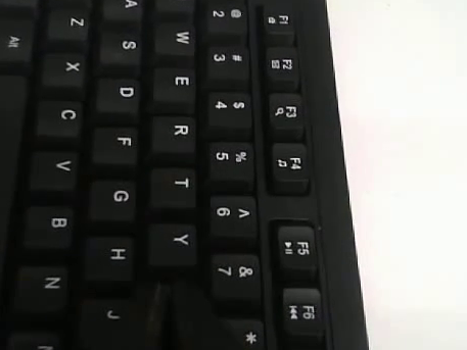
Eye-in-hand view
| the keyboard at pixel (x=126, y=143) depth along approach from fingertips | 6.0 centimetres. |
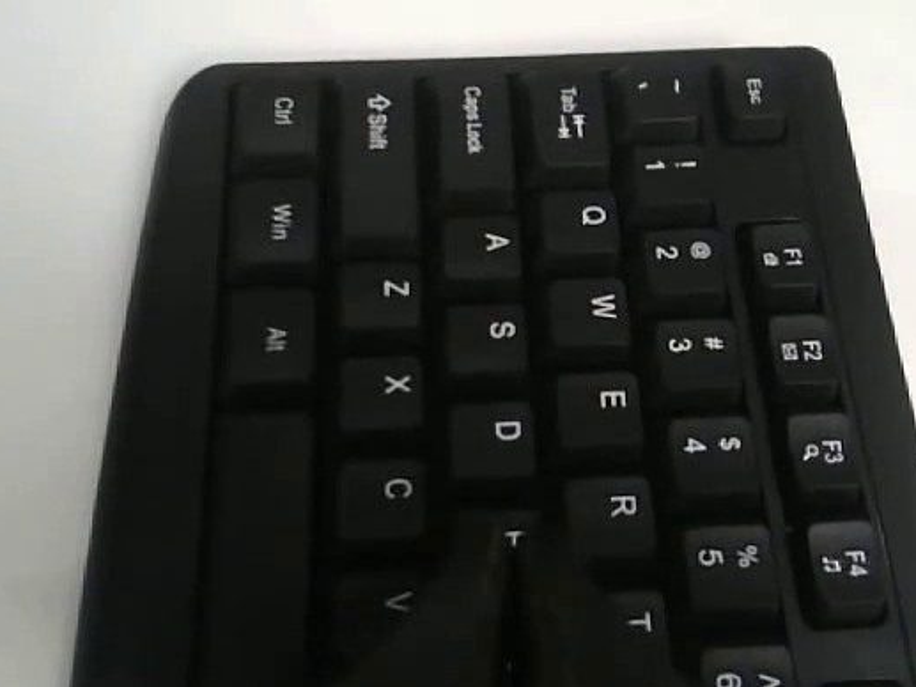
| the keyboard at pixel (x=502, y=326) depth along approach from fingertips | 5.1 centimetres. |
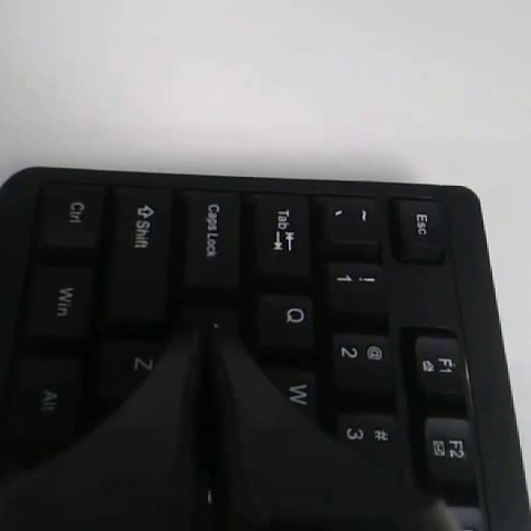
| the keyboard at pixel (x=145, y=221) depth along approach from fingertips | 3.9 centimetres. |
